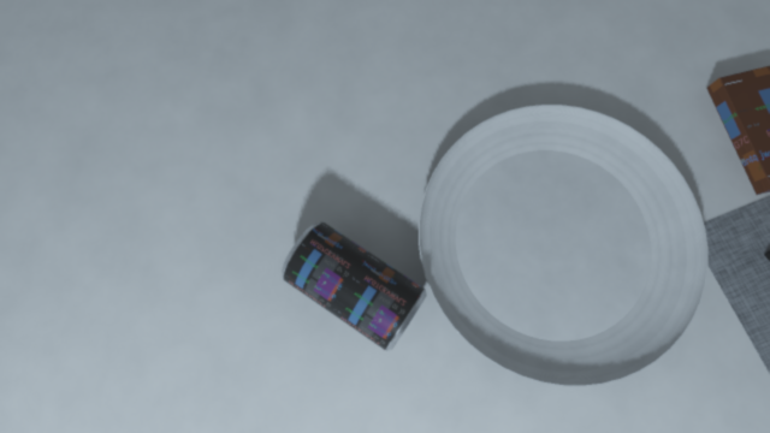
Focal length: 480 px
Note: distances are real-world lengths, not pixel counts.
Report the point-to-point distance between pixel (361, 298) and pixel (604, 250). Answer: About 25.3 cm.
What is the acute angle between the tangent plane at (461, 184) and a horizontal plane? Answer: About 24°.
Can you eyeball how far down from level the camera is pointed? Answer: About 76°.
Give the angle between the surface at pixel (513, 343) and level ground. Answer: About 25°.
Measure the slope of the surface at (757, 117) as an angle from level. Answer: About 0°.
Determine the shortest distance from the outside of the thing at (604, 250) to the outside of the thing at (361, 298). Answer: About 0.4 cm.
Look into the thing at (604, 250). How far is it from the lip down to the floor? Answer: About 2.7 cm.
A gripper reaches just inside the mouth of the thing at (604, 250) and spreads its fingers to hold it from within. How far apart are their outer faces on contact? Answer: About 27.1 cm.
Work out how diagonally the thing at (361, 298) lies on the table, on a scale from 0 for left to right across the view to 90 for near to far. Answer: About 34°.
